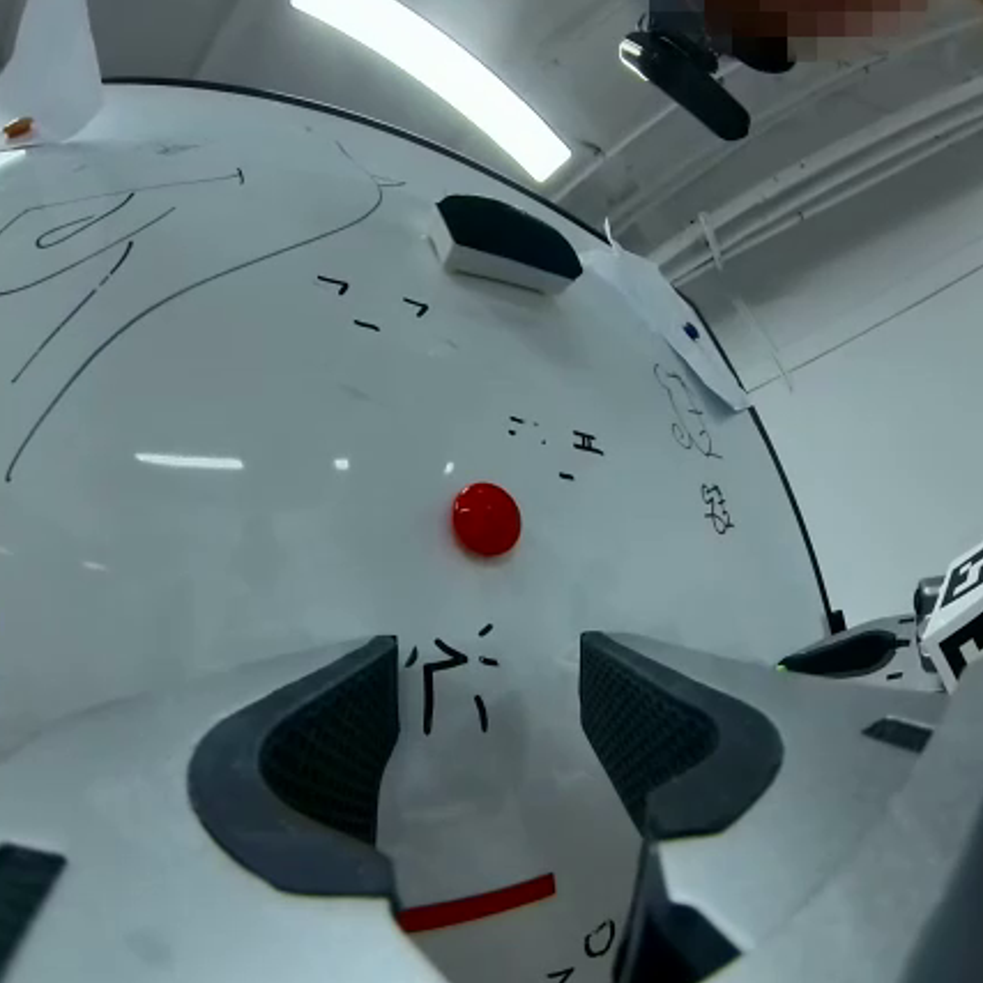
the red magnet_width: 28 mm.
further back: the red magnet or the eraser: The eraser.
